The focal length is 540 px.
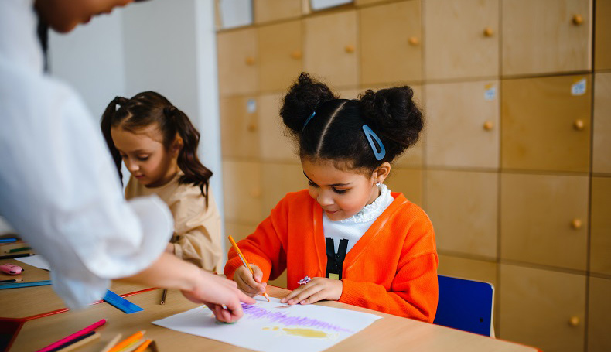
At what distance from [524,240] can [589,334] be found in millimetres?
439

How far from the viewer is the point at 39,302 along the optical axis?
3.99 feet

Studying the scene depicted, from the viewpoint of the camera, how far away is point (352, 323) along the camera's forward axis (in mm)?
995

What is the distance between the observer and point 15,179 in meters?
0.60

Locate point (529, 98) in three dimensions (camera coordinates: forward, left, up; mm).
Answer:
(2264, -935, 323)

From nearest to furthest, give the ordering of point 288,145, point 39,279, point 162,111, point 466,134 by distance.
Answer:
point 39,279 → point 162,111 → point 466,134 → point 288,145

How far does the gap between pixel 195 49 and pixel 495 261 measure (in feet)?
7.05

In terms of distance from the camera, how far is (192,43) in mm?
3381

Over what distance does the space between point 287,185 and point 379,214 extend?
1781mm

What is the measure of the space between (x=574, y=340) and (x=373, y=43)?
5.30 feet

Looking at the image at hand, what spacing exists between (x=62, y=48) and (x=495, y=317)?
2.95 m

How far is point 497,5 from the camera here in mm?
2312

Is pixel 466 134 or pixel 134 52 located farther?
pixel 134 52

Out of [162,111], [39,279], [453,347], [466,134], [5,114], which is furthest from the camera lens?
[466,134]

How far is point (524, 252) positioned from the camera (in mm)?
2326

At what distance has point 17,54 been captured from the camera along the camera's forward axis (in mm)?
612

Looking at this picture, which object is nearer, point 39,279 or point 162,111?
point 39,279

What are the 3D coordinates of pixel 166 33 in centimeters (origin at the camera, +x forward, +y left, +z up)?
(355, 91, 93)

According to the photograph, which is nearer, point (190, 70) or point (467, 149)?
point (467, 149)

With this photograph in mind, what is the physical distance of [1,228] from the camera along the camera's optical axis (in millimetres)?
2018

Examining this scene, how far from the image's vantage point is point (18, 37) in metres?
0.61

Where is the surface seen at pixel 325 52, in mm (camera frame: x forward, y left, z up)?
(2926, -111, 668)

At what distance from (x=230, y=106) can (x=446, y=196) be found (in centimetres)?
154
